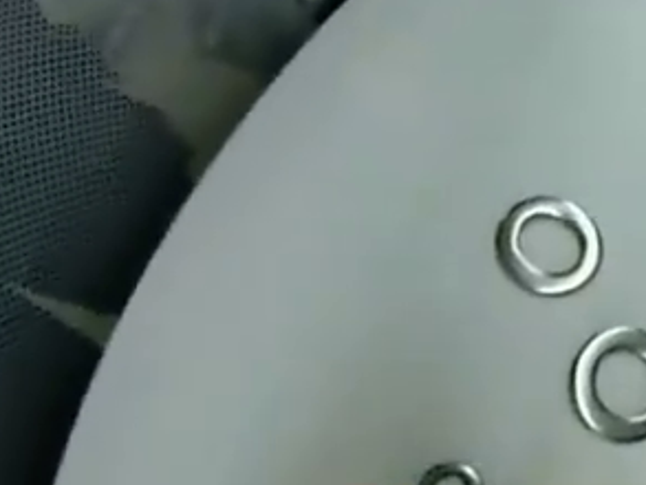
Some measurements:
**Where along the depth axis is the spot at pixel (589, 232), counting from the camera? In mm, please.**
That's 139 millimetres.

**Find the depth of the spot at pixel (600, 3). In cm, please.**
19.9 centimetres, roughly.

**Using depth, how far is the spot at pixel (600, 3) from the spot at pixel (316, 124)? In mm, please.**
Approximately 169 millimetres.

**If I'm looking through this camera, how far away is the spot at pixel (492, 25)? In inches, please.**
It's about 8.0 inches away.

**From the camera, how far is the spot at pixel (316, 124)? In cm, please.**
I'd say 19.2 centimetres.

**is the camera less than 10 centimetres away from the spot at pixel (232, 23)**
No

